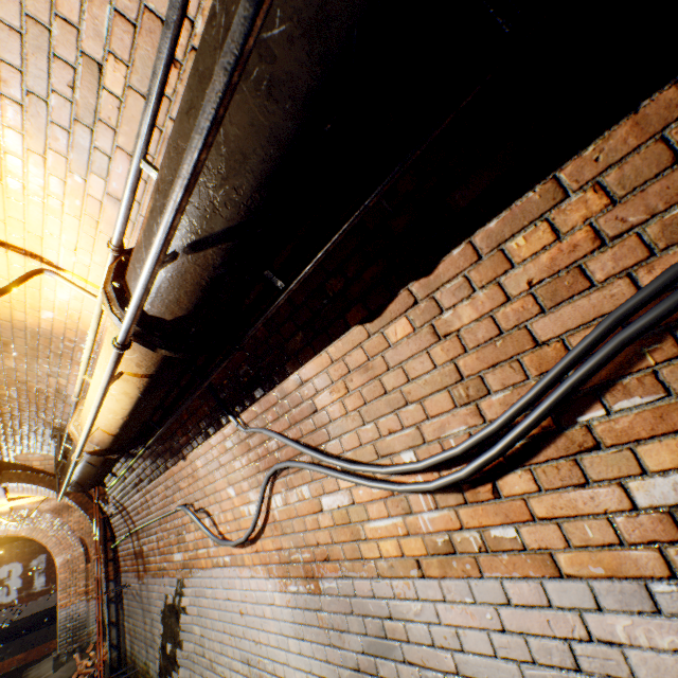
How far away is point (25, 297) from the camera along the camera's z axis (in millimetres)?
2621

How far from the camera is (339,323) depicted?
177 centimetres

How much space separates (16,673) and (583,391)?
28.4 meters

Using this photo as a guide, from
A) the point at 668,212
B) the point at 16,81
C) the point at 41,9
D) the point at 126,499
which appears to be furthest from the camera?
the point at 126,499

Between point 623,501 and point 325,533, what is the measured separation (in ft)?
5.20

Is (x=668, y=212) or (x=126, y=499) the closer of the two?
(x=668, y=212)

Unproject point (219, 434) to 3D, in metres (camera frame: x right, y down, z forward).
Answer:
(-1.04, 0.84, 2.96)

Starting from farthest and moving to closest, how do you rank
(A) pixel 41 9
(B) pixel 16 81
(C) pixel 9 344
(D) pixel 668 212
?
(C) pixel 9 344 > (B) pixel 16 81 > (A) pixel 41 9 > (D) pixel 668 212

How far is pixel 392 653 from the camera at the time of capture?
5.64 ft

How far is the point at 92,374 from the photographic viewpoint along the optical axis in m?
3.46

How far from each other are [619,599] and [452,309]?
1066 millimetres

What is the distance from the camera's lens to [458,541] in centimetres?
145

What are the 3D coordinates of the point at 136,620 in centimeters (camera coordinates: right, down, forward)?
(-351, 486, 586)

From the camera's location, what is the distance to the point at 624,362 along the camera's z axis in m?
1.03

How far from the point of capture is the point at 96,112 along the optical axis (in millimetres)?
1565

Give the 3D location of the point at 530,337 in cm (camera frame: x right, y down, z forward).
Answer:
(68, -1, 121)

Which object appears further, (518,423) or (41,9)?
(41,9)

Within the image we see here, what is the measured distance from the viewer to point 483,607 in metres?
1.37

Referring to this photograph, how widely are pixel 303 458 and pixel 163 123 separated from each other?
6.47ft

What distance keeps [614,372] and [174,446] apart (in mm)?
3861

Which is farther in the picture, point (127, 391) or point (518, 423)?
point (127, 391)

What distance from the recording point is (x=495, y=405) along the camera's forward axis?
1.31m

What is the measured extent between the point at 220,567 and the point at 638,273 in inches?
152
